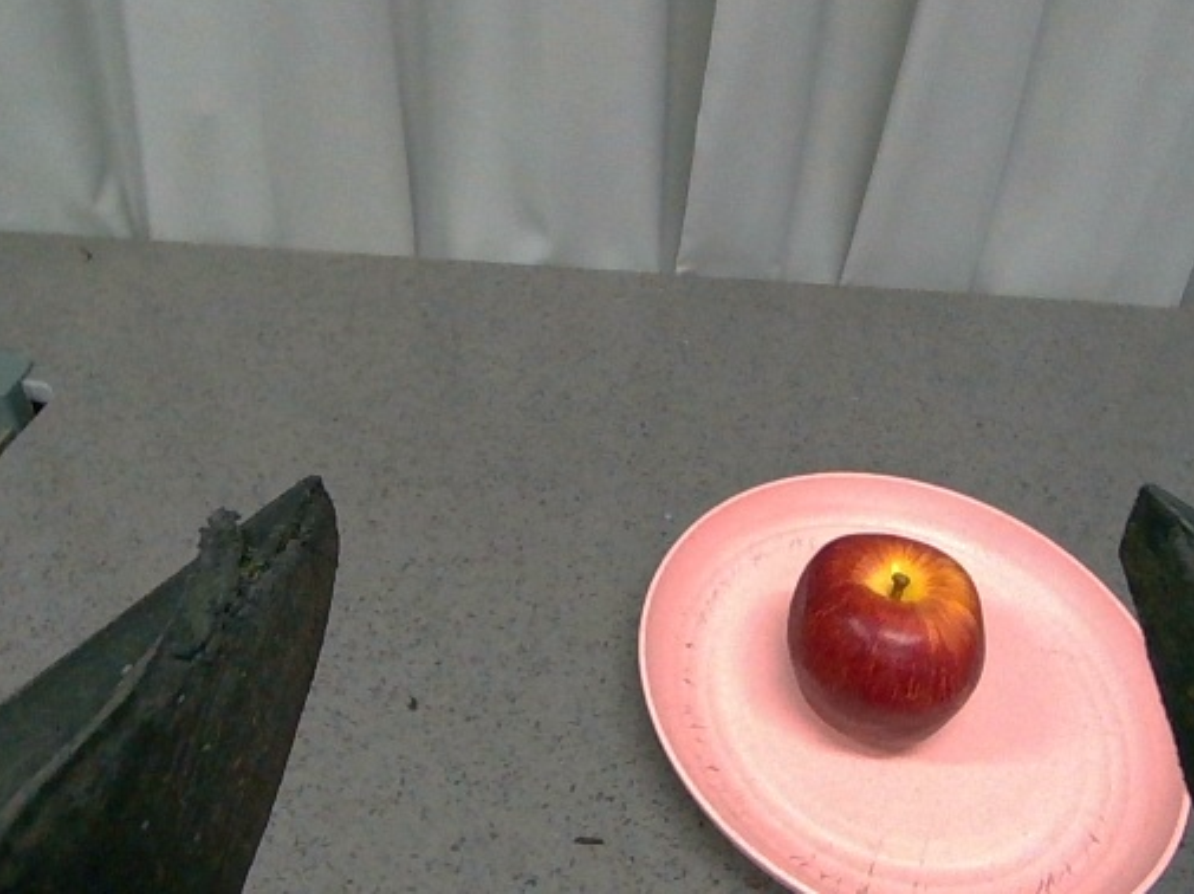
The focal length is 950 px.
To grasp the apple @ (x=890, y=637), the gripper must open about seventy-six millimetres.
From where the picture was taken, the apple @ (x=890, y=637) is about three hundred fifty-five millimetres away.
